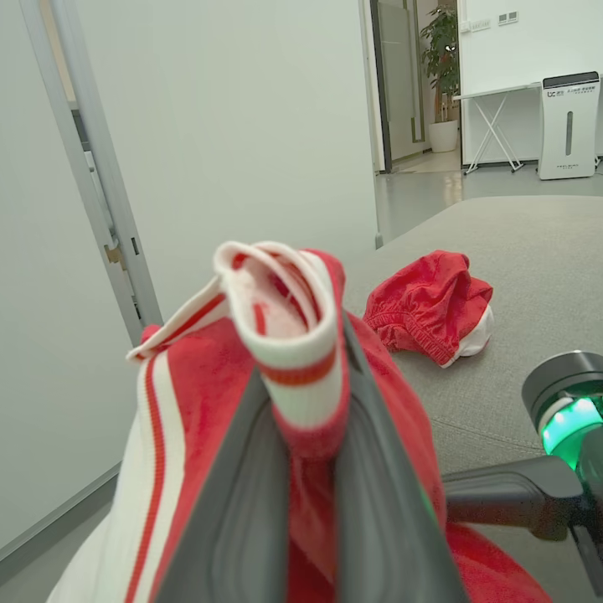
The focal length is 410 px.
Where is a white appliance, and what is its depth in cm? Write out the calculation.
Position in the image: (568, 90)
Opposite edges: (566, 178), (571, 75)
Apparent span = sqrt((571 - 566)^2 + (178 - 75)^2) = 103 px
Real span ≈ 69.5 cm
Depth = focal length * real span / apparent span = 410 * 69.5 / 103 = 276.7 cm
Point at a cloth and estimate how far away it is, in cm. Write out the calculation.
Position in the image: (426, 306)
Opposite edges: (400, 270), (469, 355)
Apparent span = sqrt((469 - 400)^2 + (355 - 270)^2) = 109 px
Real span ≈ 12.9 cm
Depth = focal length * real span / apparent span = 410 * 12.9 / 109 = 48.5 cm
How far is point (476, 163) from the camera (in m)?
3.787
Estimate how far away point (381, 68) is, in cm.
421.5
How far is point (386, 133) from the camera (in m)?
4.416
